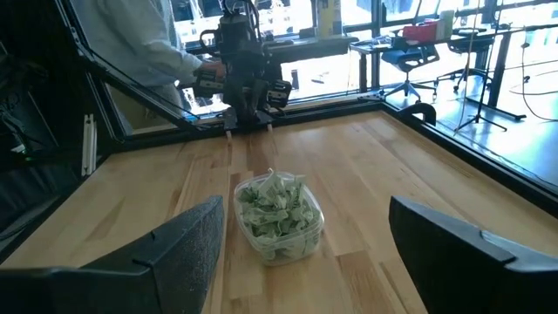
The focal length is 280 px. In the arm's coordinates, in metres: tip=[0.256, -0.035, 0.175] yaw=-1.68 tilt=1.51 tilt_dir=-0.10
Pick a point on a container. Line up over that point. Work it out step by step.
Container: at (302, 239)
Where the gripper would land: below the picture
Gap right in the picture ≈ -0.011 m
Gap up in the picture ≈ 0.159 m
Picture right, in the arm's axes = (cos(yaw), sin(yaw)) = (cos(-1.68), sin(-1.68)) = (-0.109, -0.994)
Picture up, in the arm's axes = (-sin(yaw), cos(yaw)) = (0.994, -0.109)
Move = gap right × picture right + gap up × picture up = -0.011 × (-0.109, -0.994) + 0.159 × (0.994, -0.109) = (0.159, -0.006) m
Target = tip + move = (0.256, -0.035) + (0.159, -0.006) = (0.415, -0.041) m
Distance to move = √(0.159² + (-0.006)²) = 0.159 m
Lined up before the move (within 0.02 m)? 0.159 ≥ 0.02, so no
